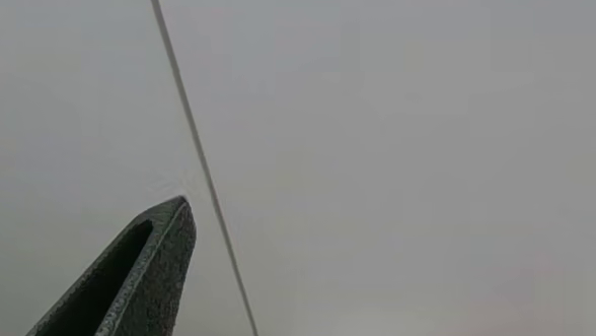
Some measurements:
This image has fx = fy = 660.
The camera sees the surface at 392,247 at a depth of 51.4 cm.
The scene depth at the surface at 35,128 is 54.6 cm.
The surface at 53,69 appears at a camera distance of 51.2 cm.
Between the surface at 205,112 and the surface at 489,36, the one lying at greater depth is the surface at 205,112.
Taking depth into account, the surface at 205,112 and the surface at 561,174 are 25.9 cm apart.
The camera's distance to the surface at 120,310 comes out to 9.3 cm.
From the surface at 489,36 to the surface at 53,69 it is 31.1 cm.
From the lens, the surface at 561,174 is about 44.0 cm away.
